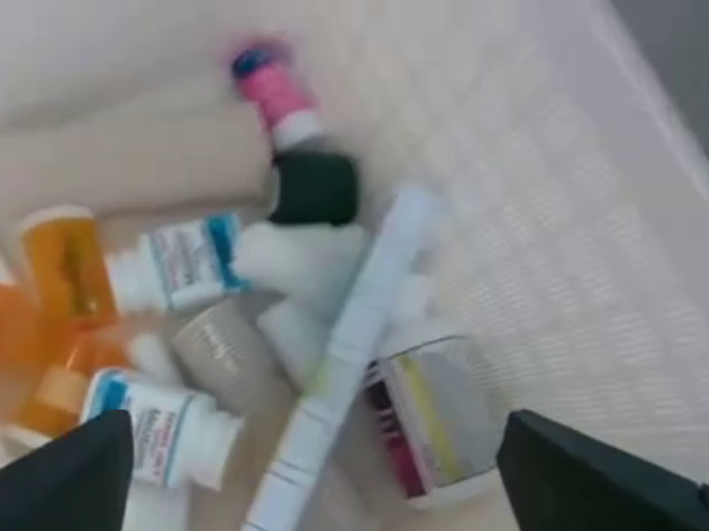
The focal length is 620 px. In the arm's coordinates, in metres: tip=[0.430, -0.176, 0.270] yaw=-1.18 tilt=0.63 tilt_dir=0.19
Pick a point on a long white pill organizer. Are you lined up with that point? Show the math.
Long white pill organizer: at (304, 448)
Where the gripper would land if lowered vertically: (228, 485)
Gap right in the image ≈ 0.036 m
Gap up in the image ≈ 0.017 m
Image right, in the arm's axes = (cos(yaw), sin(yaw)) = (cos(-1.18), sin(-1.18)) = (0.381, -0.925)
Image up, in the arm's axes = (-sin(yaw), cos(yaw)) = (0.925, 0.381)
Move = gap right × image right + gap up × image up = 0.036 × (0.381, -0.925) + 0.017 × (0.925, 0.381) = (0.029, -0.027) m
Target = tip + move = (0.430, -0.176) + (0.029, -0.027) = (0.459, -0.203) m
Length of the move = √(0.029² + (-0.027)²) = 0.040 m
Lined up (within 0.02 m)? 0.040 ≥ 0.02, so no
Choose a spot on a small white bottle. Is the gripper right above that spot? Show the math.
Small white bottle: at (186, 435)
Where the gripper would land if lowered vertically: (228, 485)
Gap right in the image ≈ -0.025 m
Gap up in the image ≈ 0.022 m
Image right, in the arm's axes = (cos(yaw), sin(yaw)) = (cos(-1.18), sin(-1.18)) = (0.381, -0.925)
Image up, in the arm's axes = (-sin(yaw), cos(yaw)) = (0.925, 0.381)
Move = gap right × image right + gap up × image up = -0.025 × (0.381, -0.925) + 0.022 × (0.925, 0.381) = (0.011, 0.032) m
Target = tip + move = (0.430, -0.176) + (0.011, 0.032) = (0.441, -0.144) m
Length of the move = √(0.011² + 0.032²) = 0.034 m
Lined up (within 0.02 m)? 0.034 ≥ 0.02, so no
